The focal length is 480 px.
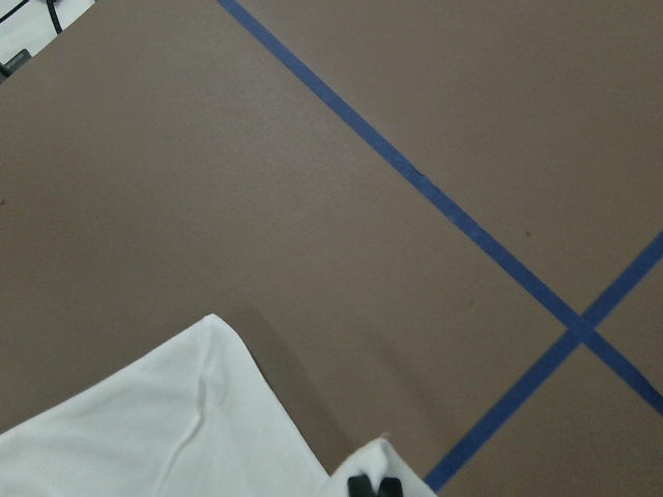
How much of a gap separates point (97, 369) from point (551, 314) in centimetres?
27.8

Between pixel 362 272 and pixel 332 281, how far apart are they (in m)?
0.019

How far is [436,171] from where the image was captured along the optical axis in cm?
30.5

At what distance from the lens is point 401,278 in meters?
0.292

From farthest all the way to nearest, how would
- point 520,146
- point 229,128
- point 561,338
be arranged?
point 229,128, point 520,146, point 561,338

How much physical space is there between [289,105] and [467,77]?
12.0 centimetres

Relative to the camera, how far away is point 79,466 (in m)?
0.287

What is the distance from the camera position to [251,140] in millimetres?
326

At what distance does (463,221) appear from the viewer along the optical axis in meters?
0.295

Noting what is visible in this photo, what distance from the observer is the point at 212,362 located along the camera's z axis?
0.288 metres

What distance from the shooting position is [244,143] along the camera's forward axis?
326 mm

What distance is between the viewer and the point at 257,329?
0.294 m

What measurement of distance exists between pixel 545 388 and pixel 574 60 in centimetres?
20.8

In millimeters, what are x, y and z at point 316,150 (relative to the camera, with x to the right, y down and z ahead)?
(-11, -64, 318)

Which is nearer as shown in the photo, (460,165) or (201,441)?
(201,441)

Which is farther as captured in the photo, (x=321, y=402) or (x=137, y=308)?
(x=137, y=308)

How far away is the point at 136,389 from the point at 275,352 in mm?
89

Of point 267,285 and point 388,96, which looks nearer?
point 267,285

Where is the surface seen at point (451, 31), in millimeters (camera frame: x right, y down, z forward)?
(81, -147, 326)

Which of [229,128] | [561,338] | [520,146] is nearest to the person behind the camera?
[561,338]

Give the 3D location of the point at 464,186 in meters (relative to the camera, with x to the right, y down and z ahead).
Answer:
(0.083, -0.038, 0.300)

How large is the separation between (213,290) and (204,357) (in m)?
0.042

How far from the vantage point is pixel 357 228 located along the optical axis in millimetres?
302
